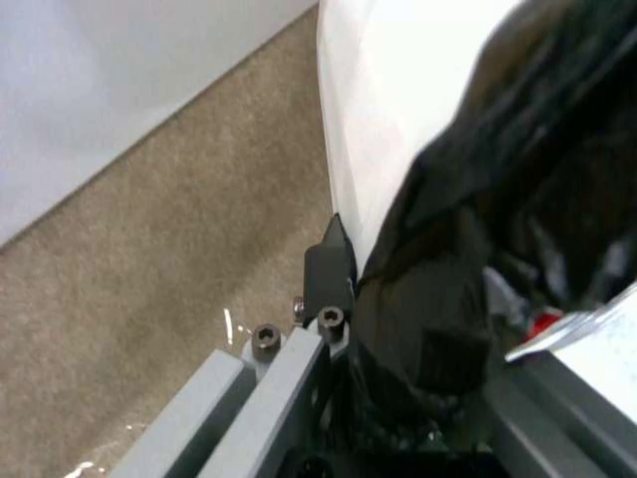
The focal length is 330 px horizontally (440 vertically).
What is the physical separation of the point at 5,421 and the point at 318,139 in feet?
1.104

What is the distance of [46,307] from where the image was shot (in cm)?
28.1

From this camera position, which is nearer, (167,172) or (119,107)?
(119,107)

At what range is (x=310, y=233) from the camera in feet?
1.148

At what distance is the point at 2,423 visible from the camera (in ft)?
0.852

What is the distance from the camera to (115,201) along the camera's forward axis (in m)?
0.308

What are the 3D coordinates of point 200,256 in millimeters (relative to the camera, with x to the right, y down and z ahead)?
(-117, 14, 320)

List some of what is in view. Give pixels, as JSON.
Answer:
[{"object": "black liner", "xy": [465, 232]}]

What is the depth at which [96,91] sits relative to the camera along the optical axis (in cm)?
22.1

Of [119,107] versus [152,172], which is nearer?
[119,107]

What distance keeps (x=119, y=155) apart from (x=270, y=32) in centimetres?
17.5

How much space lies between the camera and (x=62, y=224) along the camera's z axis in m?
0.293

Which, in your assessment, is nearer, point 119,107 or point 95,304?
point 119,107

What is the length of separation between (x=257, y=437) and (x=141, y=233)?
0.293 m

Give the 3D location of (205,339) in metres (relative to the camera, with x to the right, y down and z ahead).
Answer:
(-0.109, 0.073, 0.308)

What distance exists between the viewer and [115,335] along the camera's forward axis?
290mm

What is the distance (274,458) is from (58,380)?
0.303m

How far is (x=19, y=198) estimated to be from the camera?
236 mm
